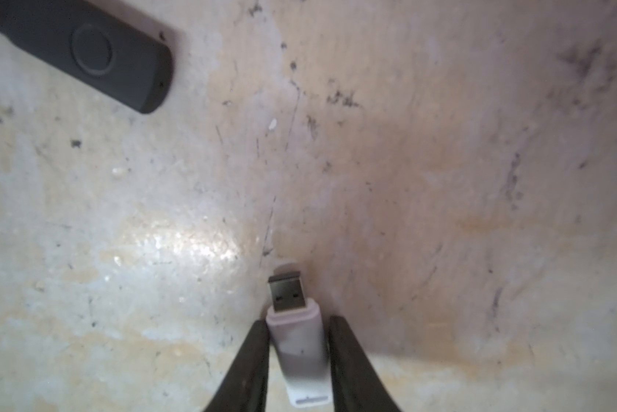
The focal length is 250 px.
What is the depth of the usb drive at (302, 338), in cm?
9.3
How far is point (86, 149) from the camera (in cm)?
8.0
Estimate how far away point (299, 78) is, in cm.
7.4
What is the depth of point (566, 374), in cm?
10.1
